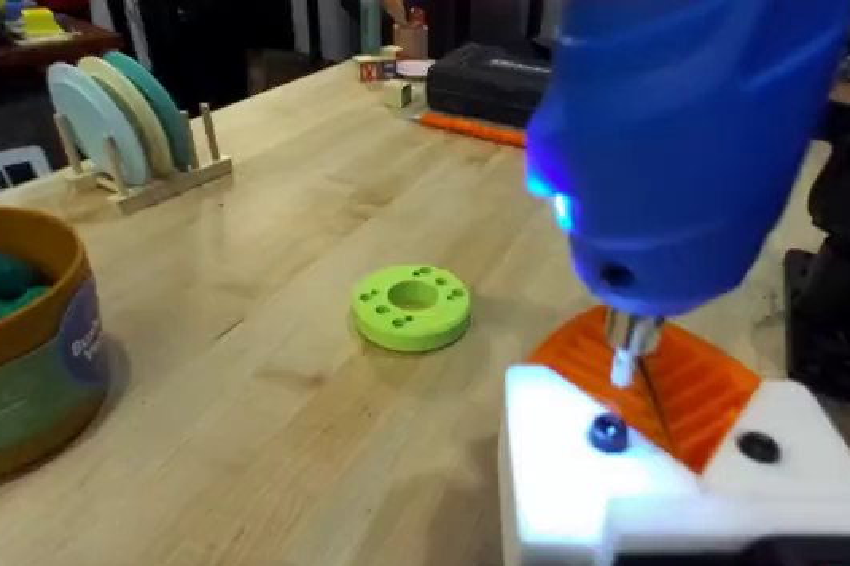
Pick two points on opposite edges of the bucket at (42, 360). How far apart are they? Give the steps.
Actual size ≈ 14.2 cm
Edge pixels: (42, 213), (42, 458)
Size in the image = 458 - 213 = 245 px
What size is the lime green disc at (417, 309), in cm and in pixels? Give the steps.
Actual size ≈ 8.5 cm
Edge pixels: (352, 309), (470, 309)
Size in the image = 470 - 352 = 118 px
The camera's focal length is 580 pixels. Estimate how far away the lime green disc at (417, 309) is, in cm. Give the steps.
Distance = focal length · actual size / size in the image = 580 · 8.5 / 118 = 41.8 cm
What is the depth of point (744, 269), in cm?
10.3
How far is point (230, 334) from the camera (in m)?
0.41
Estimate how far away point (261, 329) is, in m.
0.42
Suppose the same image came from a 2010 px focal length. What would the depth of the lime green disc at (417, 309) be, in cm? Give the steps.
Distance = focal length · actual size / size in the image = 2010 · 8.5 / 118 = 144.8 cm
